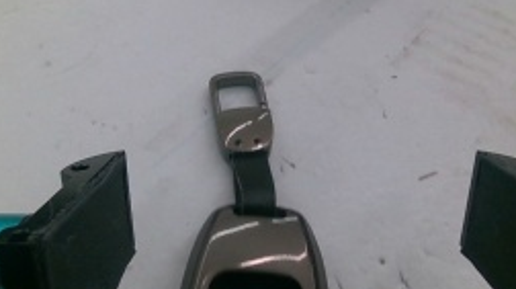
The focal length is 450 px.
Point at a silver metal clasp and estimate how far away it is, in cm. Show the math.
Pixel: (244, 124)
Opposite edges: (215, 118), (267, 108)
Size in pixels = sqrt((267 - 215)**2 + (118 - 108)**2) = 53 px
Physical size ~ 2.0 cm
Depth = focal length * physical size / size in pixels = 450 * 2.0 / 53 = 17.0 cm
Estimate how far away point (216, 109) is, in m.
0.168
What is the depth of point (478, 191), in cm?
9.8
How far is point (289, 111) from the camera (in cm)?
17.5
